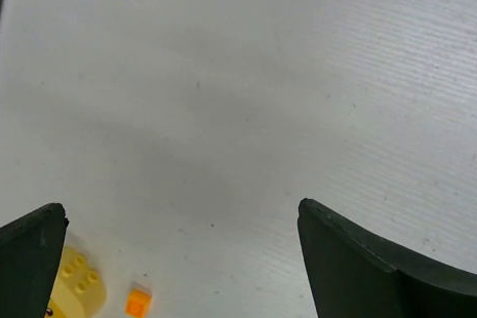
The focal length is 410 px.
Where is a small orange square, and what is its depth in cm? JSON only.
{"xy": [138, 301], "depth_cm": 30.2}
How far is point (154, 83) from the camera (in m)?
0.275
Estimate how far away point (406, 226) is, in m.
0.243
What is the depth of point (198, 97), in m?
0.267
